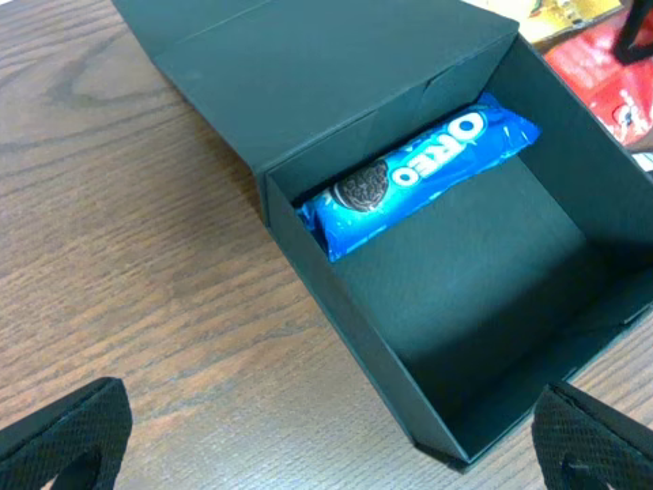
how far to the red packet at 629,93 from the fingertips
36.2 cm

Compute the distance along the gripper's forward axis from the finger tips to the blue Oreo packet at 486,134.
23.8 cm

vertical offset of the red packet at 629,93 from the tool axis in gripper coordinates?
3.0 cm up

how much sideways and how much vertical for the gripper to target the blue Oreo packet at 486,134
11.0 cm right, 0.7 cm up

